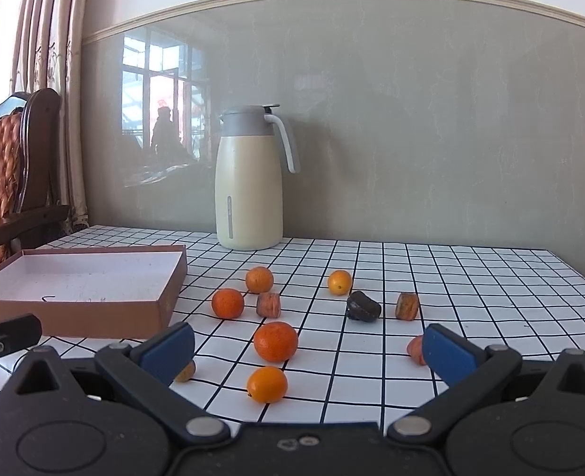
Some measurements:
Looking at the point at column 486, row 283 and the point at column 171, row 105, the one further back is the point at column 171, row 105.
In camera coordinates, the point at column 209, row 174 has a depth of 80.8 cm.
The distance of the point at column 486, row 283 from the point at column 354, row 254 is about 25.0 cm.
Between the point at column 420, row 415 and the point at column 554, row 341, the one that comes first in depth is the point at column 420, row 415.
